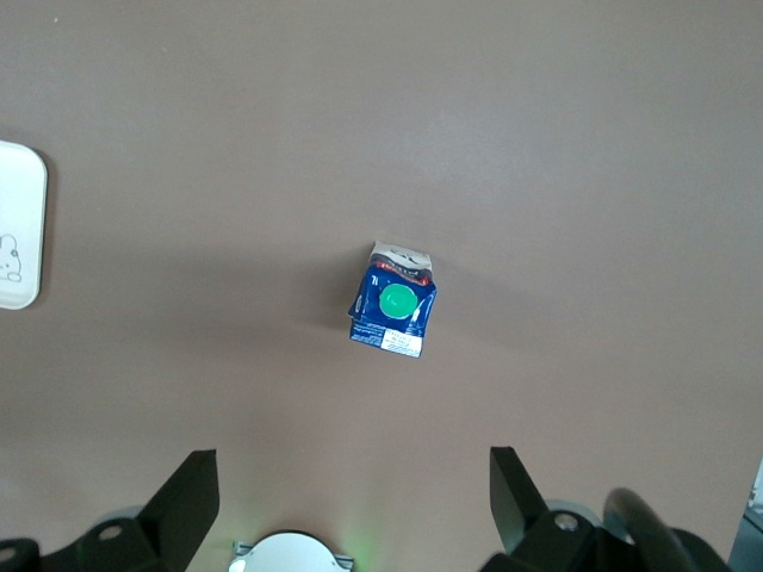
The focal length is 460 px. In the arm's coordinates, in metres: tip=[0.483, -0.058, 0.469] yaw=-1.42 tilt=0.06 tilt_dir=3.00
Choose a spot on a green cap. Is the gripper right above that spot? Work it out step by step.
Green cap: pixel (398, 303)
Where the gripper would land: (375, 299)
Offset right in the picture ≈ 0.023 m
Offset up in the picture ≈ -0.002 m
Picture right, in the arm's axes = (cos(yaw), sin(yaw)) = (cos(-1.42), sin(-1.42)) = (0.150, -0.989)
Picture up, in the arm's axes = (-sin(yaw), cos(yaw)) = (0.989, 0.150)
Move = offset right · picture right + offset up · picture up = 0.023 · (0.150, -0.989) + (-0.002) · (0.989, 0.150) = (0.001, -0.023) m
Goal = tip + move = (0.483, -0.058) + (0.001, -0.023) = (0.484, -0.081) m
Length of the move = √(0.001² + (-0.023)²) = 0.023 m
Lined up (within 0.02 m)? 0.023 ≥ 0.02, so no
